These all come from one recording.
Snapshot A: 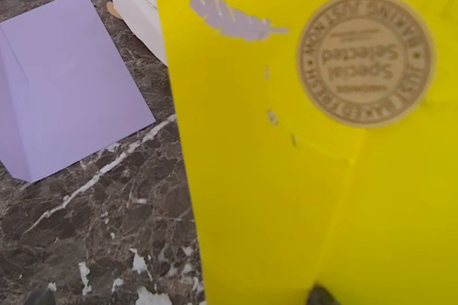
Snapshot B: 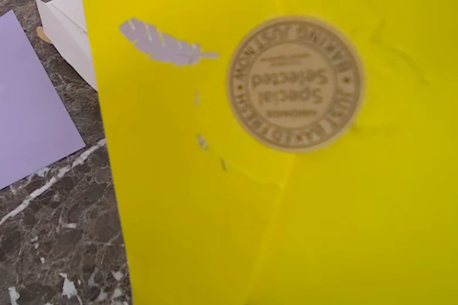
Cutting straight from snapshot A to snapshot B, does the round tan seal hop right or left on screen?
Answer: left
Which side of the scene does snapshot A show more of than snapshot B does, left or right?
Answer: left
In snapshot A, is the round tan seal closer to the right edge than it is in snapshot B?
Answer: yes
